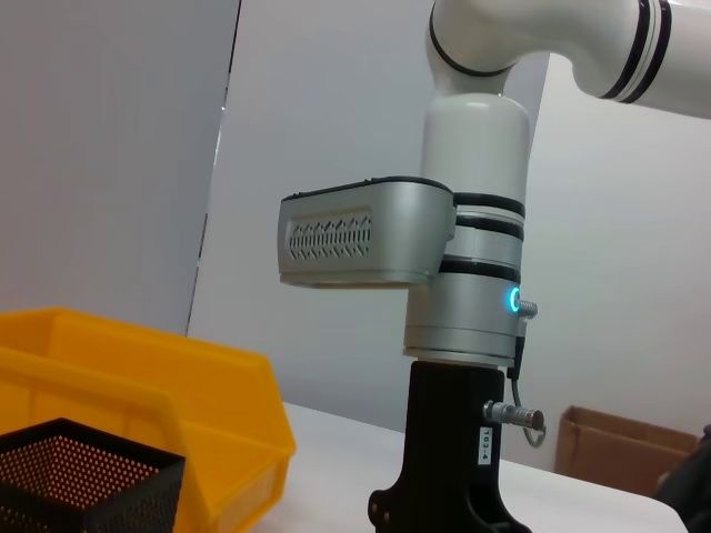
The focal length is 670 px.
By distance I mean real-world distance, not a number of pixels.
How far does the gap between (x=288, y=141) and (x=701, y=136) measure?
2.507m

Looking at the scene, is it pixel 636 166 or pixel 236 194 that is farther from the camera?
pixel 636 166

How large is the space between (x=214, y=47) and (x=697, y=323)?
2.689 m

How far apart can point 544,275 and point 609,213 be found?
1.208 ft

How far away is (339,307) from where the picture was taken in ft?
2.902

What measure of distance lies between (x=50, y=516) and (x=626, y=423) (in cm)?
309.3

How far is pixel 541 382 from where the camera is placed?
295.7cm

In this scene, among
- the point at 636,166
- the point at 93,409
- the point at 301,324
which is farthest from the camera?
the point at 636,166

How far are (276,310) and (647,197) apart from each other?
2.404 meters

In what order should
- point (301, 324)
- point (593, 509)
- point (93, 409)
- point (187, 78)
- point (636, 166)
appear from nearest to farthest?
1. point (93, 409)
2. point (593, 509)
3. point (187, 78)
4. point (301, 324)
5. point (636, 166)

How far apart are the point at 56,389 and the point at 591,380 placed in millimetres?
2861

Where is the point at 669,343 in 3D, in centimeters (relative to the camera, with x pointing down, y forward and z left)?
(31.6, 291.4, -136.9)

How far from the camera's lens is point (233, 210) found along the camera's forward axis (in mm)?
883

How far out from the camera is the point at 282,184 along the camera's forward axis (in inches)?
34.63

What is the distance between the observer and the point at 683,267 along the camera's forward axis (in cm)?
287.6

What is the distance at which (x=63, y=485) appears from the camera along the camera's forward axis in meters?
0.325

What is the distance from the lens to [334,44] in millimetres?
868

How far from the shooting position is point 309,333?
0.888 metres

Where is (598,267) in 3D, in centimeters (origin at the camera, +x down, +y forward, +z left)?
(-1.1, 289.4, -106.2)

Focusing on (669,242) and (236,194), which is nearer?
(236,194)

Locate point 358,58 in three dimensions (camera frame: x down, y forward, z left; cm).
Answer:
(-27.1, 86.8, -1.3)

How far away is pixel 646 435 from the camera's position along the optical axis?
2981 millimetres

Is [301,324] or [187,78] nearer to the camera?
[187,78]
